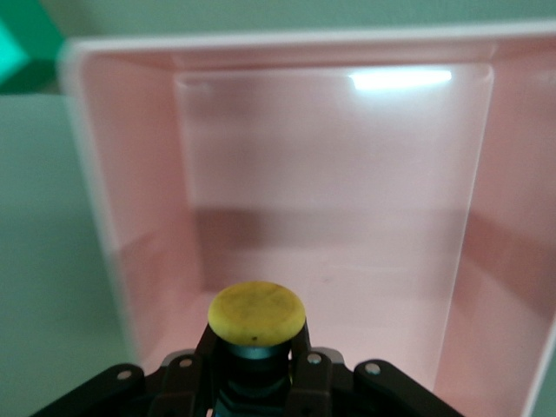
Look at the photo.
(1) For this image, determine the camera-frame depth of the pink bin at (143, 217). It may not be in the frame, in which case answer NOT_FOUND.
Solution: 8.6 in
